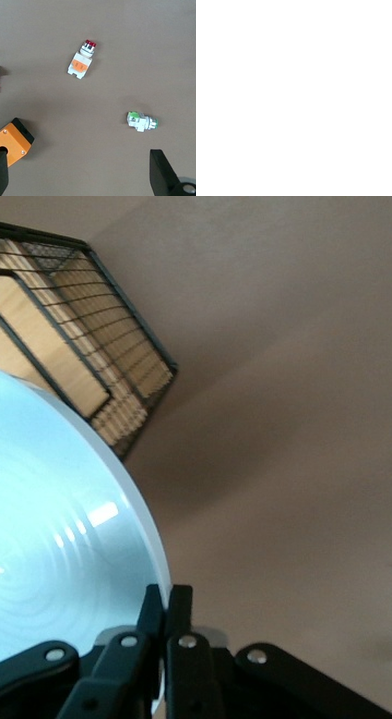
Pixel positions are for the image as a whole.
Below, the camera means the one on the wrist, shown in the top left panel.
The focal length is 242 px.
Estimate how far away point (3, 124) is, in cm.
56.7
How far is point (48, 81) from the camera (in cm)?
54.4
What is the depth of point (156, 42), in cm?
52.2
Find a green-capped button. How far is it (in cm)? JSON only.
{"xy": [142, 122], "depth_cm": 52.1}
